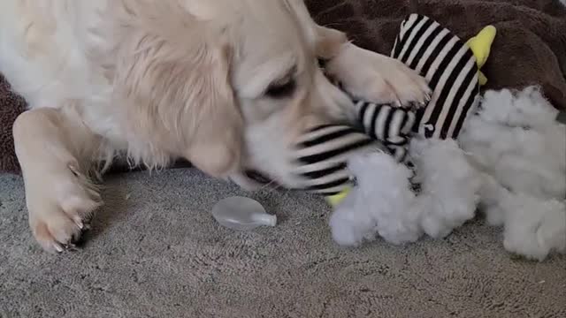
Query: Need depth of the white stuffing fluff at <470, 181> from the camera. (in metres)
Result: 1.404
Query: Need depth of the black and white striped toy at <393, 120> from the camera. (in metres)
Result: 1.500
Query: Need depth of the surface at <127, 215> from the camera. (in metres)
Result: 1.551
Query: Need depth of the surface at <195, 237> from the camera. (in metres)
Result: 1.496
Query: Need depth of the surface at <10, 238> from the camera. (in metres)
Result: 1.528
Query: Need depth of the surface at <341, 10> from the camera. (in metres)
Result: 1.855
